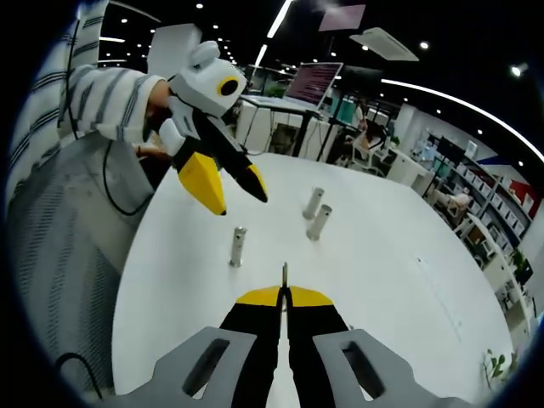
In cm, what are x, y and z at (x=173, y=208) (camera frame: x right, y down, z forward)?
(-18.7, 0.1, 27.6)

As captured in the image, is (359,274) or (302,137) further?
(302,137)

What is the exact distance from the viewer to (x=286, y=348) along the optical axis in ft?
0.506

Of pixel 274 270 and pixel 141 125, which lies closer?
pixel 141 125

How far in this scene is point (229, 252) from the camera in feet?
0.799

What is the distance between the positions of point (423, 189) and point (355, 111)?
8.694ft

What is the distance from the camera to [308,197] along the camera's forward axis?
0.427 m

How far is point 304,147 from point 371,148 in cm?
87.5

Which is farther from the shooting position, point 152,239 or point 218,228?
point 218,228

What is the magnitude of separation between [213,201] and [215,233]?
15.4cm

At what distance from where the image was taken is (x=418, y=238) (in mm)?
428

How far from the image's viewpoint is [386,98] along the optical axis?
419.8cm

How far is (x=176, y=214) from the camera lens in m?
0.268

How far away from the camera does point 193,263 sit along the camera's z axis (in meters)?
0.210

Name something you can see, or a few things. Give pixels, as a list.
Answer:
- thin cotter pin [284,275]

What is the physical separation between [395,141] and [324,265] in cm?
444.3

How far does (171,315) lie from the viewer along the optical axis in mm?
145

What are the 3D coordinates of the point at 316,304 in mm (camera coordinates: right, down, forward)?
(18, 50, 82)
